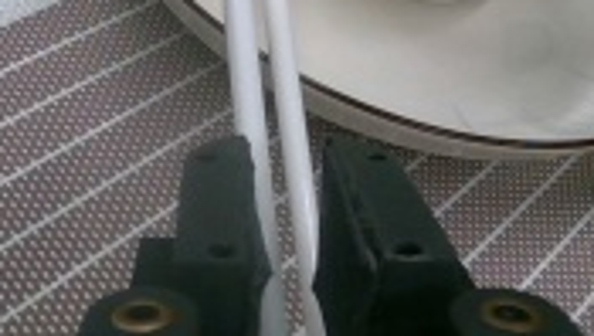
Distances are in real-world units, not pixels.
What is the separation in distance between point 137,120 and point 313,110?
42 millimetres

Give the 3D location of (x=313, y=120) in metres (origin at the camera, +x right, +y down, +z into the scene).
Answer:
(0.004, -0.012, 0.188)

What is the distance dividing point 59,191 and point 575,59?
147 millimetres

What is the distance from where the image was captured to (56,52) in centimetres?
17.3

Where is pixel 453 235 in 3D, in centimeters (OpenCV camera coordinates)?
(3.6, 1.6, 18.1)

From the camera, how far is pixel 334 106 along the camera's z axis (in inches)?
6.04

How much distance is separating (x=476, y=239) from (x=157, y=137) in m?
0.080

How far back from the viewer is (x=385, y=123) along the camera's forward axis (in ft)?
0.504

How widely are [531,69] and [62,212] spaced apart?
13.2cm

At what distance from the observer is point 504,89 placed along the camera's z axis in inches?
7.97

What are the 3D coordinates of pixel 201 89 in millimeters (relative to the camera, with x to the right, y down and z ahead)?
(-24, -19, 182)

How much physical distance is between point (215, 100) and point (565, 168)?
9.6cm

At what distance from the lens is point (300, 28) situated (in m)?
0.194

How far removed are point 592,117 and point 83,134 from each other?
4.85 inches

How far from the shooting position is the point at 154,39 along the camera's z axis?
185 millimetres

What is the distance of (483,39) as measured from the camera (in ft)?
0.697

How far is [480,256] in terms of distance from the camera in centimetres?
18.0

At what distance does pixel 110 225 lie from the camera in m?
0.154
